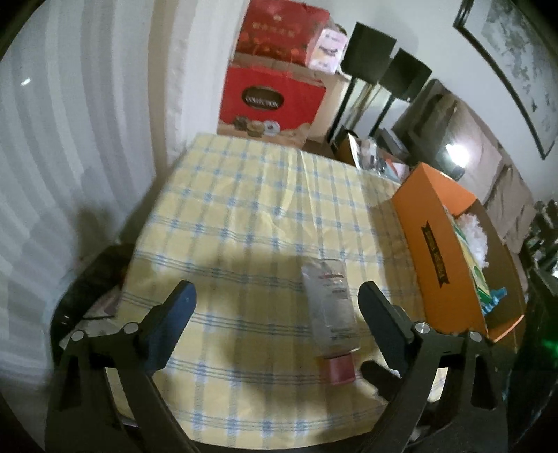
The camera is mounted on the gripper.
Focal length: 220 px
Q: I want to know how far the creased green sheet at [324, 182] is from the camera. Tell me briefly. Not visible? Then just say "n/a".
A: n/a
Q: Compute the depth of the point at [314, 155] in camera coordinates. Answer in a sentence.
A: The camera's distance to the point at [314, 155] comes out to 36.1 centimeters.
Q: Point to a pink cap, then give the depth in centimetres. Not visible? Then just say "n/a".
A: [338, 369], 14.6 centimeters
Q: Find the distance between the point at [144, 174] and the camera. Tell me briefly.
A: The depth of the point at [144, 174] is 34.7 centimeters.
